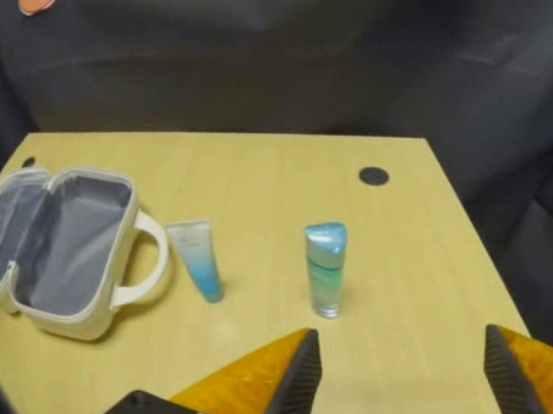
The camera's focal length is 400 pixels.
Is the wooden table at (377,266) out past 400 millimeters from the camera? Yes
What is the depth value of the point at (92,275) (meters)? Roughly 0.476 meters.
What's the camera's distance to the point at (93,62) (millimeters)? The camera is 697 millimeters from the point at (93,62).
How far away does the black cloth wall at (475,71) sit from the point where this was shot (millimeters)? 681 millimeters.
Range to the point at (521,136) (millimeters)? Close to 772 millimeters.
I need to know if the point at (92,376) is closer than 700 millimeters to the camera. Yes
